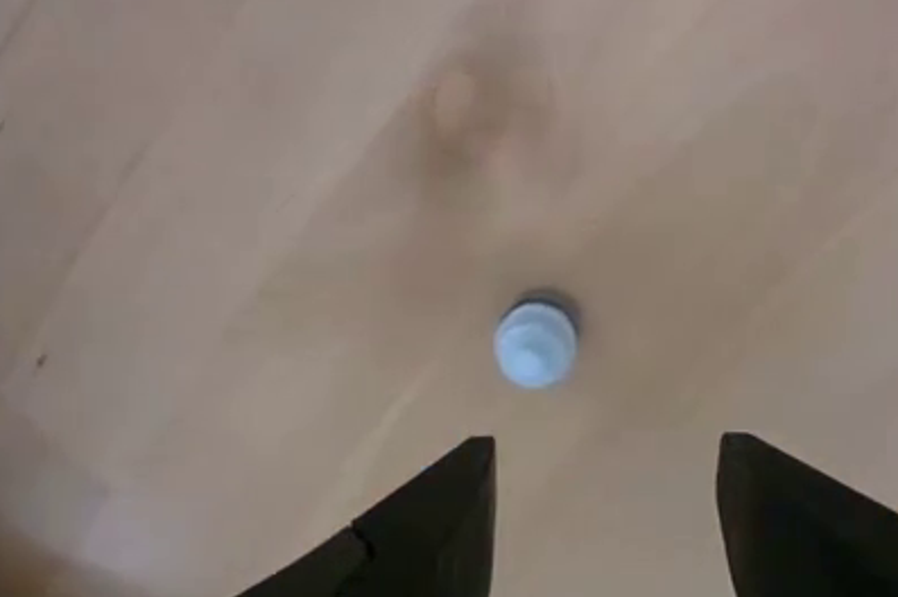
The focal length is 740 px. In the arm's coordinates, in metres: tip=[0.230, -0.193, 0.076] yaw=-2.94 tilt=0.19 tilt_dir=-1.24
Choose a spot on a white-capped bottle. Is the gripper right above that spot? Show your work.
White-capped bottle: pixel (539, 347)
Spot straight below the gripper: (567, 363)
Gap right in the image ≈ -0.007 m
Gap up in the image ≈ 0.005 m
Image right, in the arm's axes = (cos(yaw), sin(yaw)) = (cos(-2.94), sin(-2.94)) = (-0.980, -0.200)
Image up, in the arm's axes = (-sin(yaw), cos(yaw)) = (0.200, -0.980)
Move = gap right × image right + gap up × image up = -0.007 × (-0.980, -0.200) + 0.005 × (0.200, -0.980) = (0.008, -0.003) m
Target = tip + move = (0.230, -0.193) + (0.008, -0.003) = (0.238, -0.196) m
Distance to move = √(0.008² + (-0.003)²) = 0.009 m
Lined up (within 0.02 m)? 0.009 < 0.02, so yes
